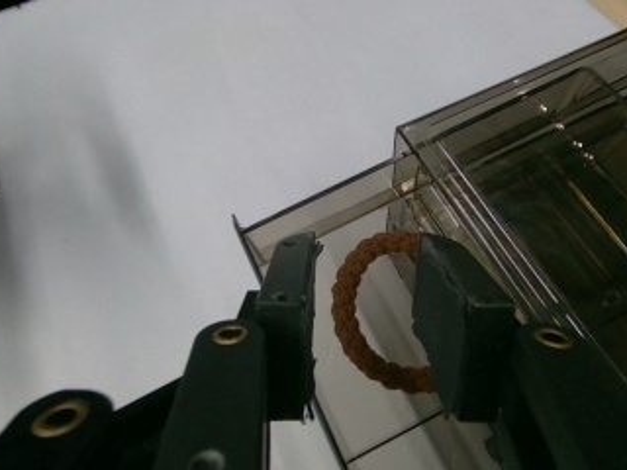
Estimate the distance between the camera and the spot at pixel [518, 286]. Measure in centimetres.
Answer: 11.5
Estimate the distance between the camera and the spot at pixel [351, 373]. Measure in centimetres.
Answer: 20.9
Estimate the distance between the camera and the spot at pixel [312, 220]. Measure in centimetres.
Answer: 14.3
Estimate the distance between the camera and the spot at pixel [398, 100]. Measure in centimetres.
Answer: 27.8
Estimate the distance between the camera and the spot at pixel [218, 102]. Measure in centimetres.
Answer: 29.5
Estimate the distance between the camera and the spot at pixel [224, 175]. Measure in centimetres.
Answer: 26.8
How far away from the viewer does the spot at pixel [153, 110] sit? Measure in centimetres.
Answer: 29.9
